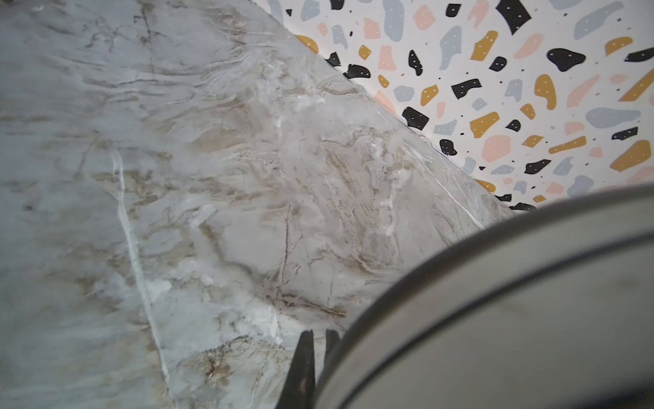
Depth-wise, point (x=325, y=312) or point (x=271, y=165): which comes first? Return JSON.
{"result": "point (x=325, y=312)"}
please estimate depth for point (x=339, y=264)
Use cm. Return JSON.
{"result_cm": 28.5}
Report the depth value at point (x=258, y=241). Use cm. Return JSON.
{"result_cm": 25.2}
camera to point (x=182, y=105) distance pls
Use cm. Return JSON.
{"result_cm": 27.2}
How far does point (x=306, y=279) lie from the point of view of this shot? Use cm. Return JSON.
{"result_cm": 26.0}
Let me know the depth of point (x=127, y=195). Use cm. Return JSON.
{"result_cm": 21.6}
